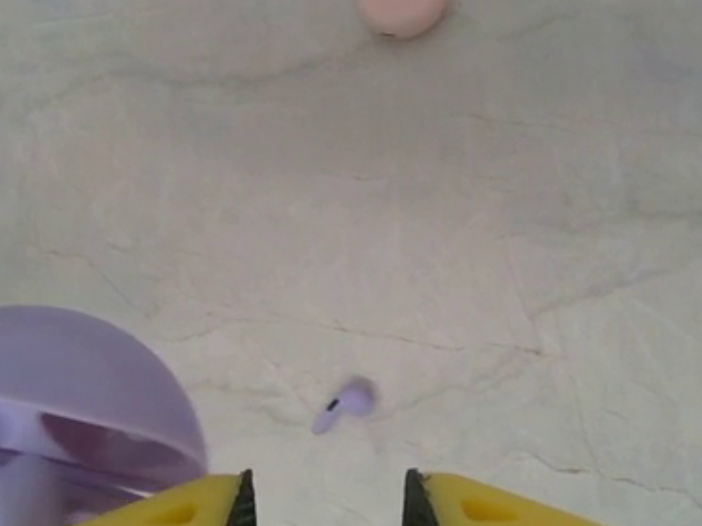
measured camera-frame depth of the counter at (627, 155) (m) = 0.361
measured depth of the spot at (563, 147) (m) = 0.370
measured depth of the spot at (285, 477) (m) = 0.372
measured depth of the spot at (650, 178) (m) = 0.355
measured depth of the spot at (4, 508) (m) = 0.093
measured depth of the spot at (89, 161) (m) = 0.448
